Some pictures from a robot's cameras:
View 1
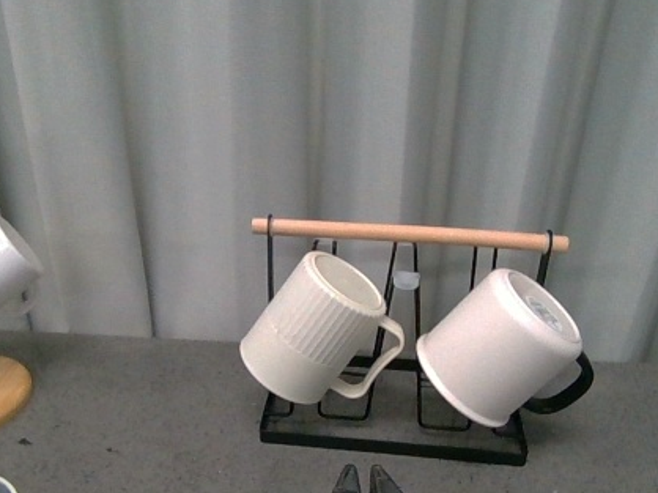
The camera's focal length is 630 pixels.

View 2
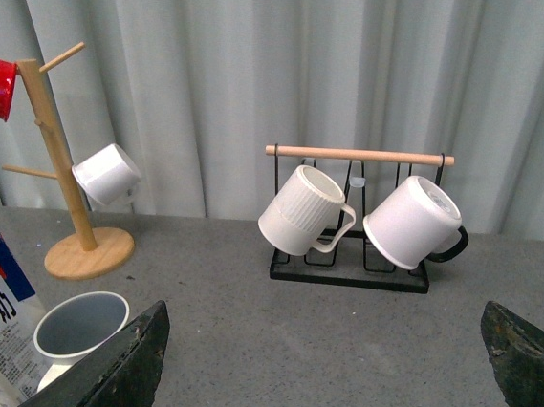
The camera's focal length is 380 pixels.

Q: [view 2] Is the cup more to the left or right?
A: Left.
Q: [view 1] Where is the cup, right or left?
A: Right.
